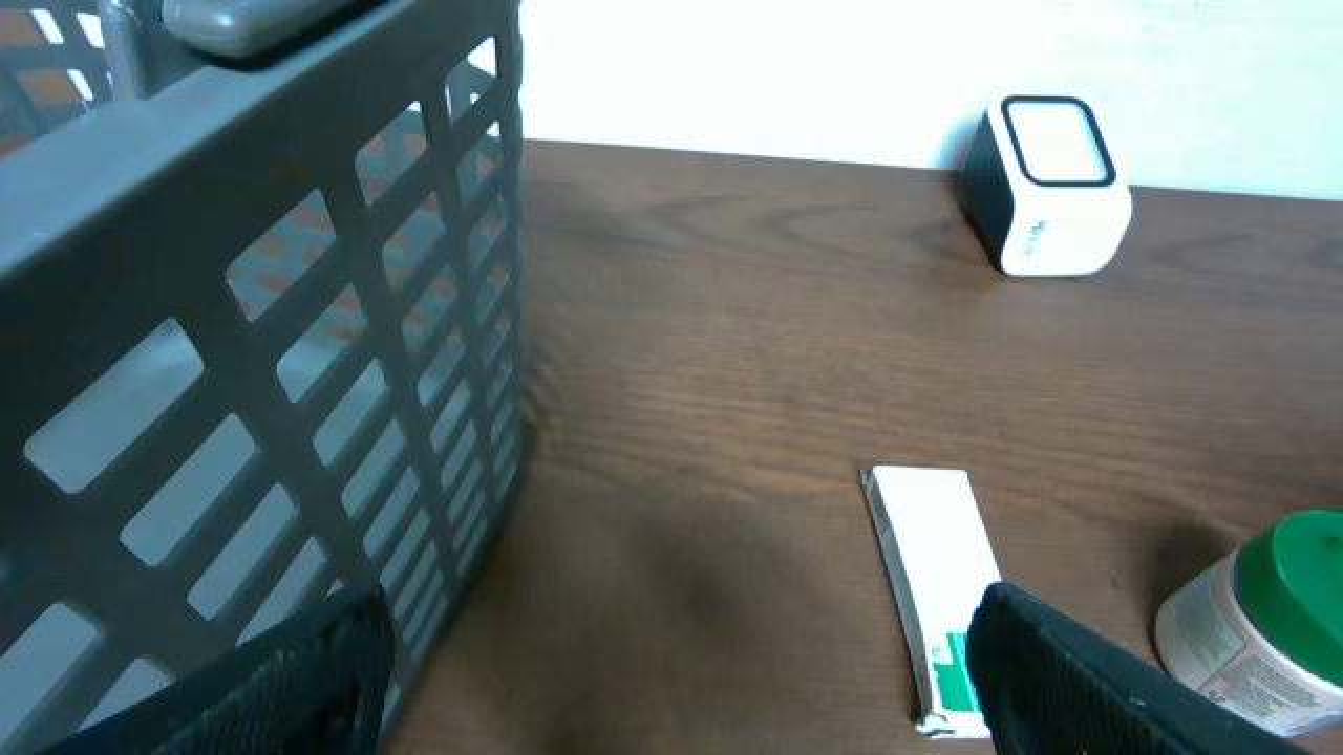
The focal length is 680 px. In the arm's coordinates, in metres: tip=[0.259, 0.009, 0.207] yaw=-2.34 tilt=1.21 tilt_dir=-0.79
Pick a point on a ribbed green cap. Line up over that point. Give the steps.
Ribbed green cap: pixel (1289, 563)
Going straight down, the gripper lands: below the picture
Offset right in the picture ≈ 0.241 m
Offset up in the picture ≈ 0.084 m
Picture right, in the arm's axes = (cos(yaw), sin(yaw)) = (cos(-2.34), sin(-2.34)) = (-0.696, -0.718)
Picture up, in the arm's axes = (-sin(yaw), cos(yaw)) = (0.718, -0.696)
Move = offset right · picture right + offset up · picture up = 0.241 · (-0.696, -0.718) + 0.084 · (0.718, -0.696) = (-0.107, -0.232) m
Target = tip + move = (0.259, 0.009) + (-0.107, -0.232) = (0.152, -0.223) m
Length of the move = √((-0.107)² + (-0.232)²) = 0.255 m
Lined up before moving (within 0.02 m)? 0.255 ≥ 0.02, so no
